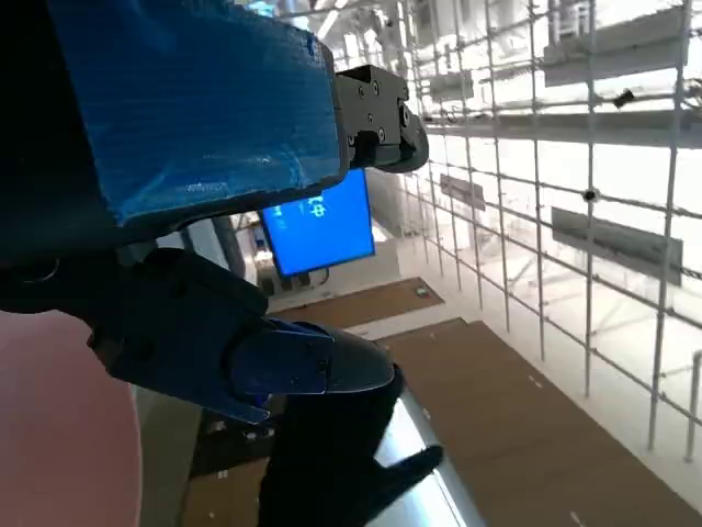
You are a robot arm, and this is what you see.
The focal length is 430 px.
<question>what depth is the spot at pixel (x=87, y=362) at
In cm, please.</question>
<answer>23.7 centimeters</answer>
